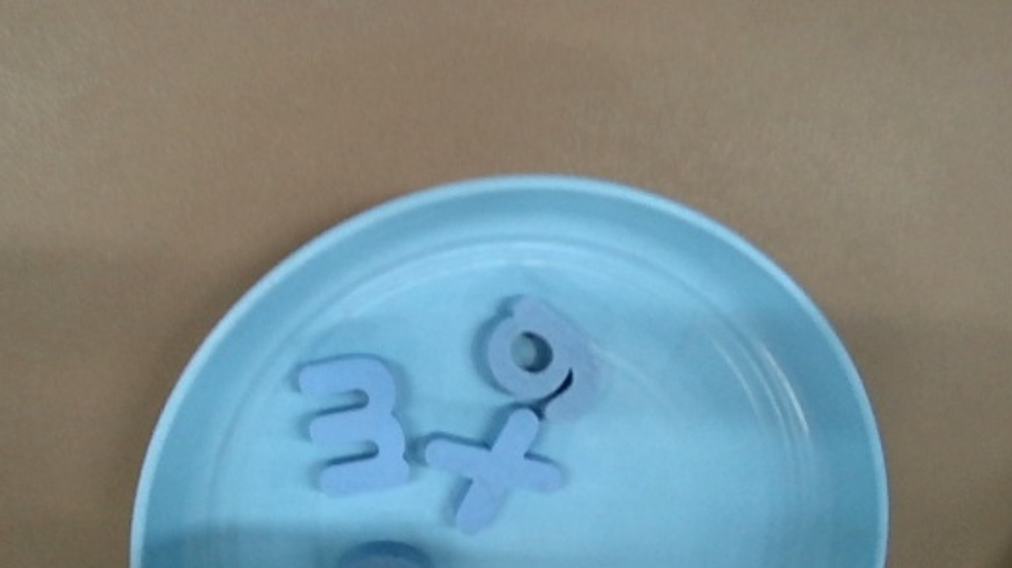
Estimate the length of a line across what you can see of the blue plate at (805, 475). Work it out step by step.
True size: about 19.0 cm
Opposite edges: (137, 502), (887, 502)
Size in pixels = 887 - 137 = 750 px
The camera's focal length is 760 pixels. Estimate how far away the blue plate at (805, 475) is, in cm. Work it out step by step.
Distance from the camera = focal length * true size / size in pixels = 760 * 19.0 / 750 = 19.3 cm
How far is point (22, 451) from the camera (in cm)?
20.1
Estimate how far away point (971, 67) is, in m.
0.208
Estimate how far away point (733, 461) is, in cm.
21.5
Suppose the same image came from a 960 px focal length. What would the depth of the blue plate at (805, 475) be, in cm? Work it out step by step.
Distance from the camera = focal length * true size / size in pixels = 960 * 19.0 / 750 = 24.3 cm
